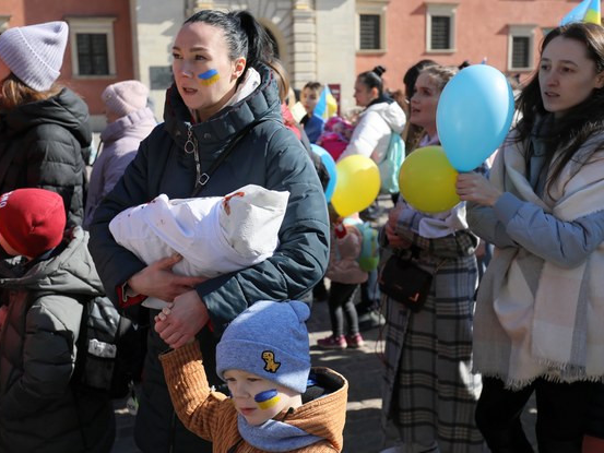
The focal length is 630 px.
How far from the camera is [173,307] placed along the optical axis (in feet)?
5.67

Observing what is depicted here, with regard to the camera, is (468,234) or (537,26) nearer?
(468,234)

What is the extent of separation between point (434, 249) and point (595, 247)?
88 cm

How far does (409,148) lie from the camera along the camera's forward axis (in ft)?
14.8

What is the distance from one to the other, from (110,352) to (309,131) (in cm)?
484

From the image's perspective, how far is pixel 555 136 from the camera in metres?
2.44

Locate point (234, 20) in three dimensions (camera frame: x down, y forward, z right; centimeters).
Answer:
(-68, 206, -22)

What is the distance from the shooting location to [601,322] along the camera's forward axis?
2318 millimetres

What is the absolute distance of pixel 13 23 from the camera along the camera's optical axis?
24644 millimetres

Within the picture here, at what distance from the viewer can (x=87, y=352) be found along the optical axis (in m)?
2.62

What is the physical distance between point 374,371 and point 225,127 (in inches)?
125

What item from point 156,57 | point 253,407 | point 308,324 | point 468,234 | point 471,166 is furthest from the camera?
point 156,57

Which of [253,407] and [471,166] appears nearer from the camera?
[253,407]

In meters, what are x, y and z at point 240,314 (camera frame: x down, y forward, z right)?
(0.23, 1.66, -0.16)

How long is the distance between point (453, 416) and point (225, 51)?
2100 mm

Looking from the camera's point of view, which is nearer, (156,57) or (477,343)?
(477,343)

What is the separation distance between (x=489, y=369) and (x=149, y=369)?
52.9 inches

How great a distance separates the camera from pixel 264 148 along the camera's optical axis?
1920 mm

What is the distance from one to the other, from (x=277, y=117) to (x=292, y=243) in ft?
1.51

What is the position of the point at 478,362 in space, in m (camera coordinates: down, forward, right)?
(0.56, 2.57, 0.72)

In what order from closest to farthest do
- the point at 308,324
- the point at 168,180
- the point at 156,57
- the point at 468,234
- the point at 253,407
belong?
1. the point at 253,407
2. the point at 168,180
3. the point at 468,234
4. the point at 308,324
5. the point at 156,57

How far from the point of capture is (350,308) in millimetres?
5170

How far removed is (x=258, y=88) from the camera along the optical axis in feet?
6.50
